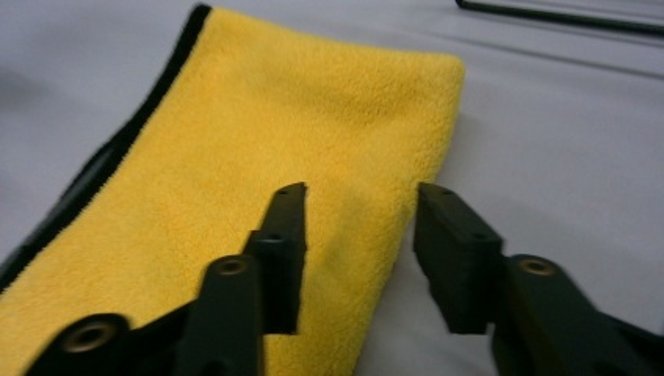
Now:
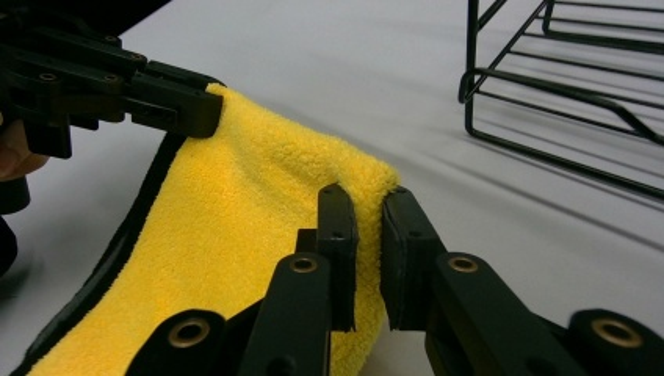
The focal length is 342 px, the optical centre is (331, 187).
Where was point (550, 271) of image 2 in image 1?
[569, 119]
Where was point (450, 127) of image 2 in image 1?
[437, 4]
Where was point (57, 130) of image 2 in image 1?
out of view
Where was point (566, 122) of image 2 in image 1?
out of view
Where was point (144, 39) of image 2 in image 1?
out of view
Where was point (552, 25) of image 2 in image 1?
out of view
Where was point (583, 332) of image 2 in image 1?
on the gripper
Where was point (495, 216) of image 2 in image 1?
[504, 78]
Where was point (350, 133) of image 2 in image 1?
[330, 23]
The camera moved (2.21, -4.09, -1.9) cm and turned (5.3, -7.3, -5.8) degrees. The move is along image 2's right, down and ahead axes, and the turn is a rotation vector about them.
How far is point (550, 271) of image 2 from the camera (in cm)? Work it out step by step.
Match in image 1: (569, 119)
Lens distortion: small
Corrected for the turn = (569, 119) rotated by (-5.3, 7.3, 5.8) degrees = (642, 175)
Shift in y = 175 − 271 = -96 px
Pixels from centre = 175 − 187 = -12 px
Depth = (focal length × move down − pixels from centre × move ahead) / shift = (342 × (-4.09) − (-12) × (-1.9)) / (-96) = (-1398.78 − 22.8) / (-96) = -1421.58 / (-96) = 14.8 cm
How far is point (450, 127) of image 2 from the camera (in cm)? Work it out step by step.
Match in image 1: (437, 4)
Lens distortion: small
Corrected for the turn = (437, 4) rotated by (-5.3, 7.3, 5.8) degrees = (498, 48)
Shift in y = 48 − 127 = -79 px
Pixels from centre = 48 − 187 = -139 px
Depth = (focal length × move down − pixels from centre × move ahead) / shift = (342 × (-4.09) − (-139) × (-1.9)) / (-79) = (-1398.78 − 264.1) / (-79) = -1662.88 / (-79) = 21.0 cm
